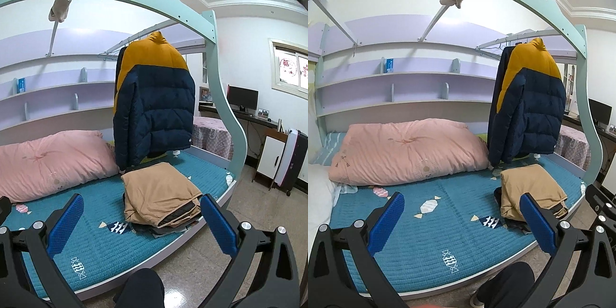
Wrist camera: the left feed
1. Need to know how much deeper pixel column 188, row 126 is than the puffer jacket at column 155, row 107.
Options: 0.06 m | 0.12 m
0.12 m
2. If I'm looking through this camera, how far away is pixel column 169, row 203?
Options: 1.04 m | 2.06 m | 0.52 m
0.52 m
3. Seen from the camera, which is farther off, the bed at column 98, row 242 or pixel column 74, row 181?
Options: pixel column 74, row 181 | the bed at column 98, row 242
pixel column 74, row 181
